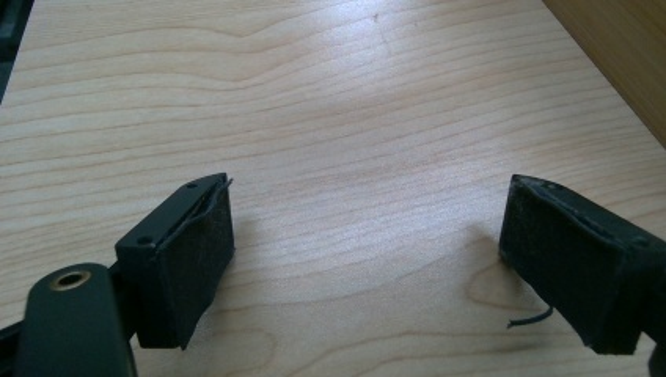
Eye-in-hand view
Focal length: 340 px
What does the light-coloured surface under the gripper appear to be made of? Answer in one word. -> Wood
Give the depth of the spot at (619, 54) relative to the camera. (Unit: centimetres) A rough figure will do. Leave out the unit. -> 12
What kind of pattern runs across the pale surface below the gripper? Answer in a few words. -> Wavy grain lines
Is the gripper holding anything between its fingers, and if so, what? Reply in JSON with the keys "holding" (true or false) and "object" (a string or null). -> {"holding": false, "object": null}
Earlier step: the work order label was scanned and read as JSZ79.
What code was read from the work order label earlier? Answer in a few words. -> JSZ79
